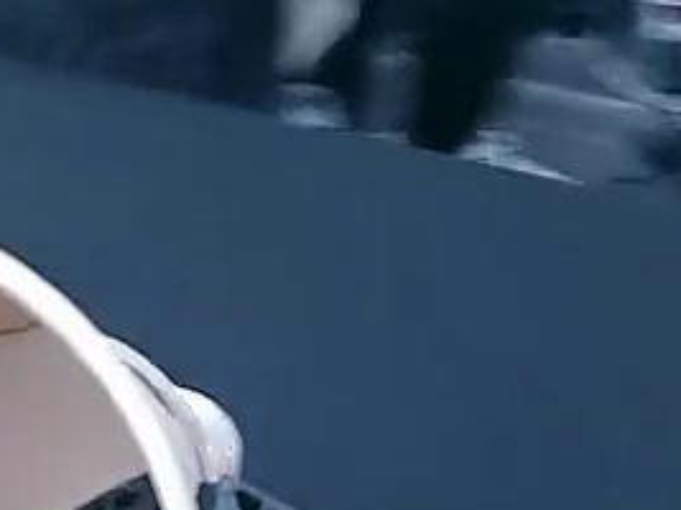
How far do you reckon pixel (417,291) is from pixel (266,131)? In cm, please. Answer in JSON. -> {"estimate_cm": 11.6}
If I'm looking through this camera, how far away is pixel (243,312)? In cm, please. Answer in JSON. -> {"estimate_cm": 47.2}
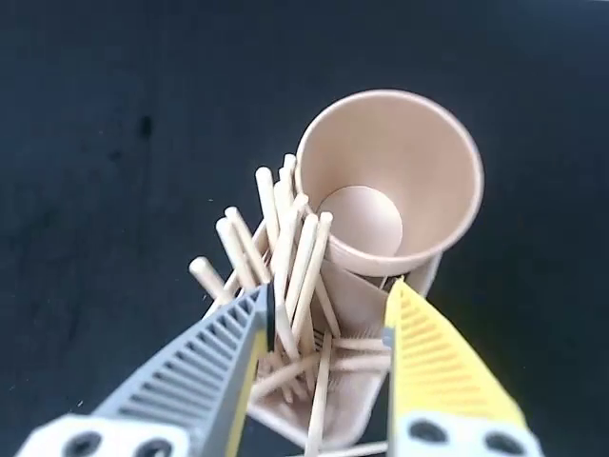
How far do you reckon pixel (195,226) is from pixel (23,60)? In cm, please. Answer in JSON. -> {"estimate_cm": 23.7}
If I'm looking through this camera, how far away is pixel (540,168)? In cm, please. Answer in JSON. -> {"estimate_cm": 39.3}
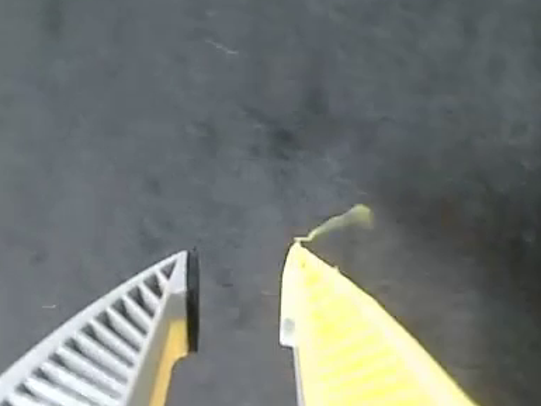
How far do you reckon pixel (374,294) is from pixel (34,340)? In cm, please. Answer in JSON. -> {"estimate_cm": 11.6}
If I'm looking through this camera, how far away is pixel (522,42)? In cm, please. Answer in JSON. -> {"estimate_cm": 12.8}
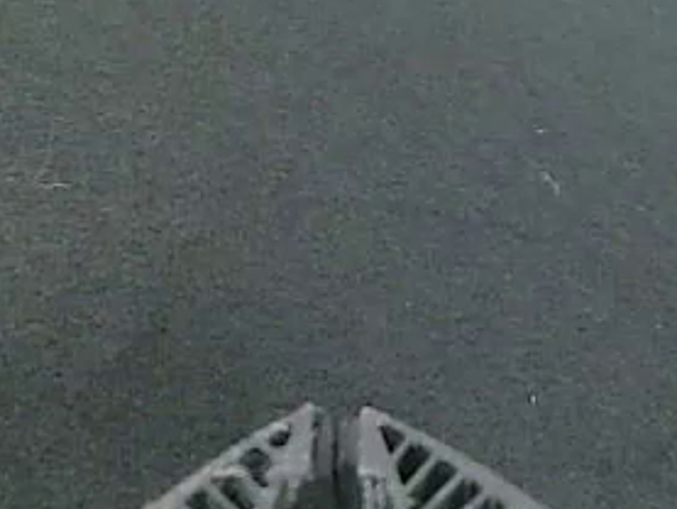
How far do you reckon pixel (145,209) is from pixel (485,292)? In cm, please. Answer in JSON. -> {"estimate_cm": 11.0}
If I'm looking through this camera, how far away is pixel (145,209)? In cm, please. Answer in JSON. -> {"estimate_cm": 35.5}
